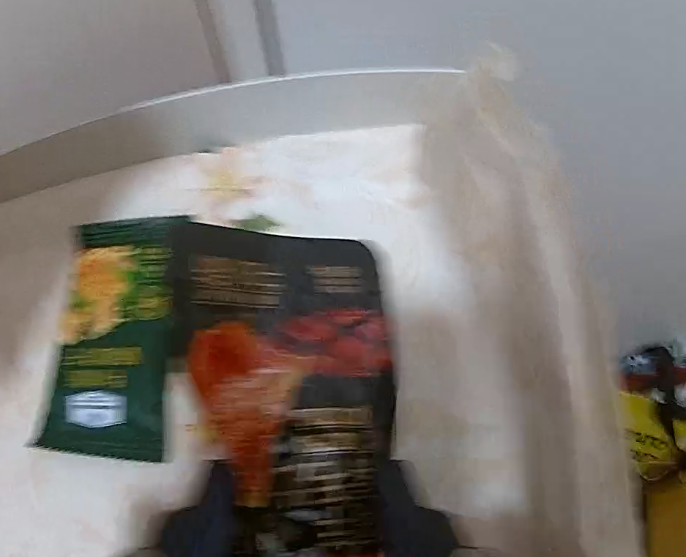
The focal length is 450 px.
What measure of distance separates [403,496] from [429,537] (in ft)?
0.050

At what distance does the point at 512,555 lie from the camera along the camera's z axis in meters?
0.107

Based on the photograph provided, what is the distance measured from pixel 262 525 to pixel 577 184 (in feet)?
1.069

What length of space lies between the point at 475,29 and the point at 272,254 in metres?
0.161

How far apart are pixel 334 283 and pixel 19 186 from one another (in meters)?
0.193

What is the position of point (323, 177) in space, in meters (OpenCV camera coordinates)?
(-0.008, -0.044, 0.191)

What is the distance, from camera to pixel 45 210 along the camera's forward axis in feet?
0.645

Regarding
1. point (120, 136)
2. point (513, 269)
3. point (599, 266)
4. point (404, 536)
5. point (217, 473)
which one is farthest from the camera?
point (599, 266)

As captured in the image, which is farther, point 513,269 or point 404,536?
point 513,269

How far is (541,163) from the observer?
0.120m

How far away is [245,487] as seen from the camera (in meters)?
0.112

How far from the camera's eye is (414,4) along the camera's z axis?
0.628 feet

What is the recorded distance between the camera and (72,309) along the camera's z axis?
0.535ft

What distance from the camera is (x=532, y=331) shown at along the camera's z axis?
4.52 inches

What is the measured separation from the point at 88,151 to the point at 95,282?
84mm

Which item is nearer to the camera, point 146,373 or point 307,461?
point 307,461

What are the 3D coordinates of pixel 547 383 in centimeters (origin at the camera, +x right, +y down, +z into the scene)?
(5.4, 2.5, 10.6)

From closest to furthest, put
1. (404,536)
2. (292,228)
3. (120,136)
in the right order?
1. (404,536)
2. (292,228)
3. (120,136)

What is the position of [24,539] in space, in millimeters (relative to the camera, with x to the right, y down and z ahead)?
(-124, 96, 120)

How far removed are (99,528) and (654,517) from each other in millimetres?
861

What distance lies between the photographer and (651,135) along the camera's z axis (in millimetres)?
259

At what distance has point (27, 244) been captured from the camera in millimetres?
188

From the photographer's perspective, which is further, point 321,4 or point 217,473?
point 321,4
